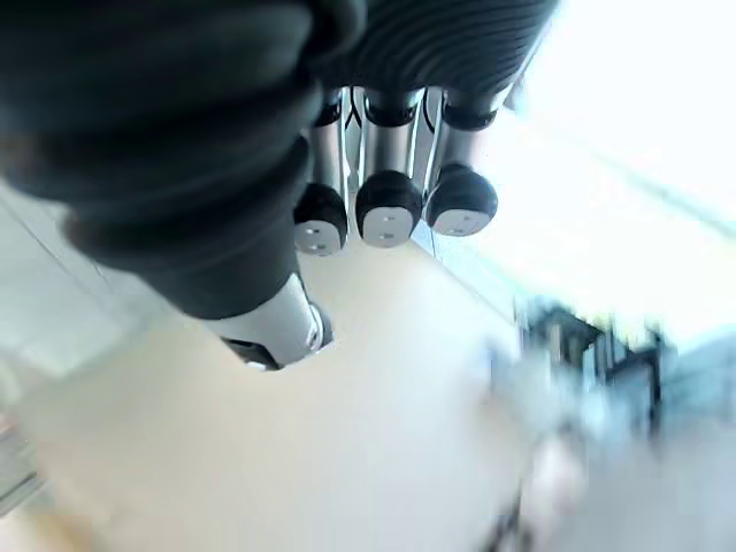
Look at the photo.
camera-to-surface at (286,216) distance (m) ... 0.074
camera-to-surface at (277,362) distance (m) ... 0.131
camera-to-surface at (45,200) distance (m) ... 0.053
